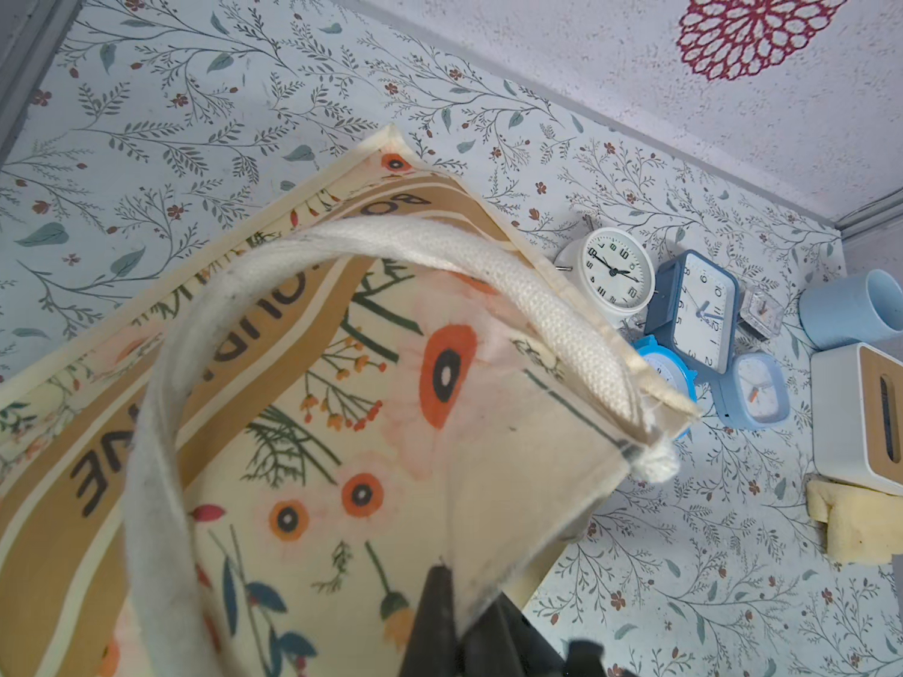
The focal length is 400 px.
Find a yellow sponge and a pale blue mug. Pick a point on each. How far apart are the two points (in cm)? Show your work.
Yellow sponge: at (870, 519), depth ≈ 53.1 cm
Pale blue mug: at (854, 309), depth ≈ 56.6 cm
Difference in the image plane ≈ 26.4 cm
Depth difference = 56.6 − 53.1 = 3.5 cm
Straight-line distance = √(difference in the image plane² + depth difference²) = √(26.4² + 3.5²) = 26.6 cm
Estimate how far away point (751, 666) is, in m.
0.455
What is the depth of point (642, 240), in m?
0.537
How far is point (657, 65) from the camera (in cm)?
53.7
